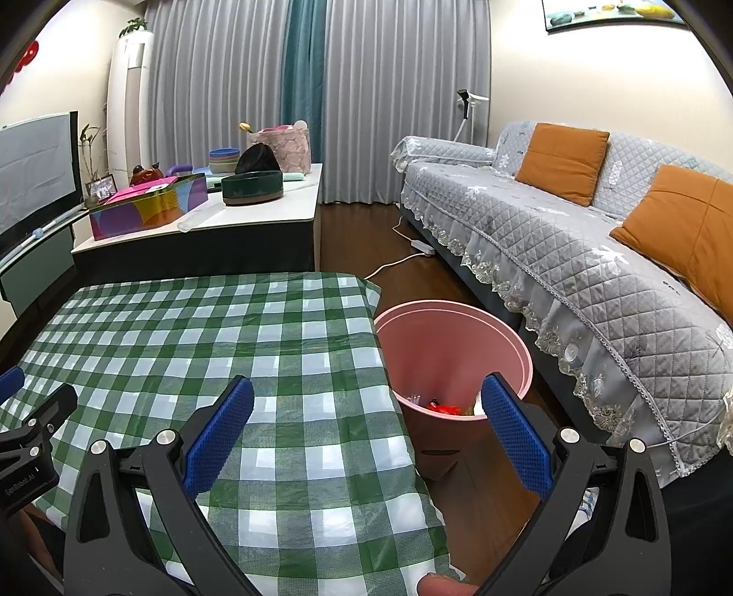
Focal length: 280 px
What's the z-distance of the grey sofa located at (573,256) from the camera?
46.8 cm.
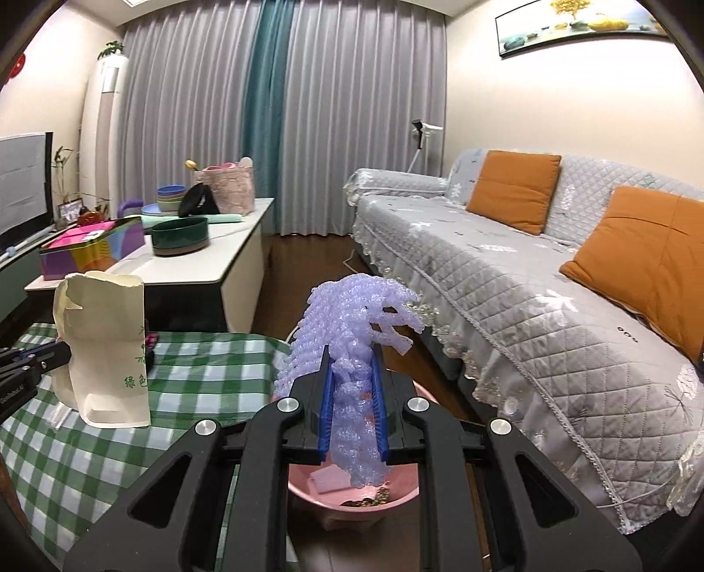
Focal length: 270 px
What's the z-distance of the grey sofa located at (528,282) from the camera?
44.1 cm.
